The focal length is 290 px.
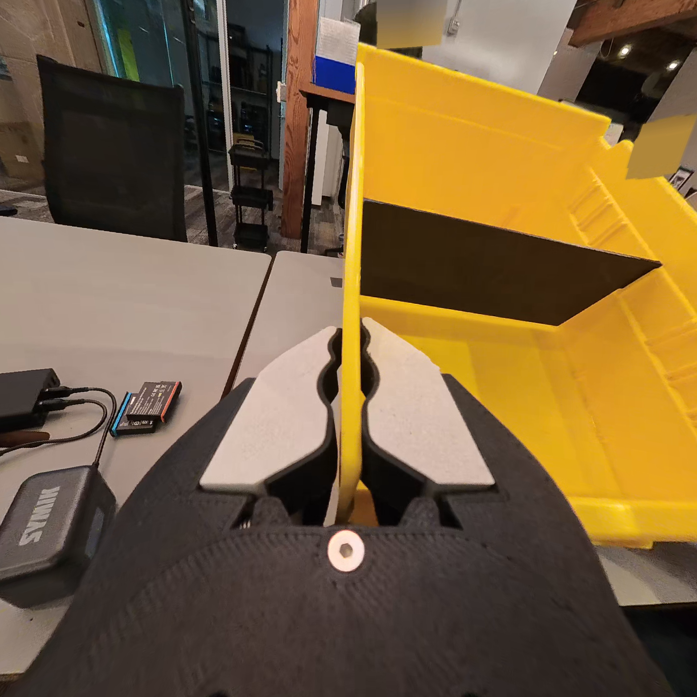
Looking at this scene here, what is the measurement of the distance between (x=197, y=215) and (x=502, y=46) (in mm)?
4176

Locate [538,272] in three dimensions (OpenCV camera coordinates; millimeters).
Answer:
(127, -51, 195)

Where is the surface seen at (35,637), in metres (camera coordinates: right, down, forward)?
(-0.213, 0.197, 0.199)

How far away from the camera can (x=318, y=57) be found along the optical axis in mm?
1335

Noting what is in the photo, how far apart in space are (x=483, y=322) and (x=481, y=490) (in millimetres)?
194

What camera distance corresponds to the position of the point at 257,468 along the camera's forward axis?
0.217ft

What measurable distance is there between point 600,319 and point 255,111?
5804 millimetres

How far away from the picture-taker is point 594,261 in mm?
186

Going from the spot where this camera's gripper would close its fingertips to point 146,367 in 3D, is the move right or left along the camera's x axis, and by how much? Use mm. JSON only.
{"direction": "left", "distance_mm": 277}

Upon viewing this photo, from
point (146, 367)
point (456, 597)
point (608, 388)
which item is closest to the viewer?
point (456, 597)

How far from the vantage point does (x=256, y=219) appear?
10.529 feet

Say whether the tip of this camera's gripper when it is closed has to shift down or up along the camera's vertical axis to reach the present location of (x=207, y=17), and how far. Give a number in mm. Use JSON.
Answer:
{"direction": "up", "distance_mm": 3734}

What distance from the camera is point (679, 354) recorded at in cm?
16.9

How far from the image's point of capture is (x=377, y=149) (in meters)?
0.25

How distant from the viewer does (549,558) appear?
5.2cm

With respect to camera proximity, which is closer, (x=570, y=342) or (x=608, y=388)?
(x=608, y=388)

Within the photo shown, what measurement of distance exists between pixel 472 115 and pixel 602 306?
0.589ft

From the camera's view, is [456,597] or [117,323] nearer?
[456,597]

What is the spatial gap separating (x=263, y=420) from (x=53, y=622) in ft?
0.93

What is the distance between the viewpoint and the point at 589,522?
0.399 ft

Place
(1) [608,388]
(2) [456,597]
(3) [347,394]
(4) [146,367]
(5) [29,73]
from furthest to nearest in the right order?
(5) [29,73] → (4) [146,367] → (1) [608,388] → (3) [347,394] → (2) [456,597]

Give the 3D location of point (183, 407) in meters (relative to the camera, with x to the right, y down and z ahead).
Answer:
(-0.205, 0.073, 0.363)

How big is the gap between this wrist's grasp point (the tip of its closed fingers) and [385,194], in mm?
194

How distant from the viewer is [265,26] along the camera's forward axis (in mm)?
3926

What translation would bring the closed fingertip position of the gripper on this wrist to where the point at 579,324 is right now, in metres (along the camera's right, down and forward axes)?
(0.179, -0.008, 0.084)

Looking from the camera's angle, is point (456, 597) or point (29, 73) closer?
point (456, 597)

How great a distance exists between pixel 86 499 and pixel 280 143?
5309 millimetres
